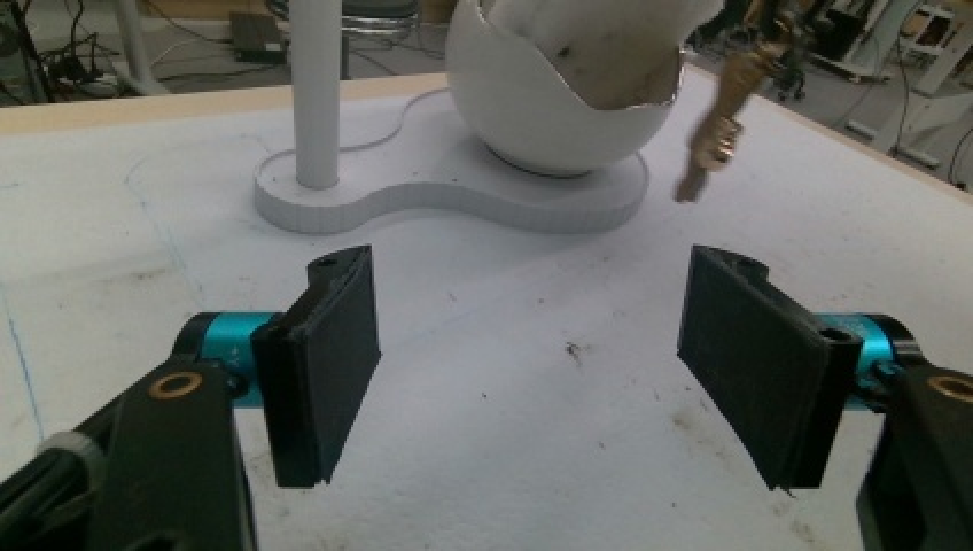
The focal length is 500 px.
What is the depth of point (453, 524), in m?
0.150
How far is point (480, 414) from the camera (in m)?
0.181
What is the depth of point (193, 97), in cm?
31.6
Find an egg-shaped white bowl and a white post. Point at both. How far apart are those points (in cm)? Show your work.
Egg-shaped white bowl: pixel (556, 136), depth ~ 25.8 cm
White post: pixel (315, 171), depth ~ 23.7 cm
Gap in the image plane ~ 12.0 cm
Depth gap = 25.8 - 23.7 = 2.1 cm
Straight-line distance = sqrt(gap in the image plane**2 + depth gap**2) = sqrt(12.0**2 + 2.1**2) = 12.2 cm
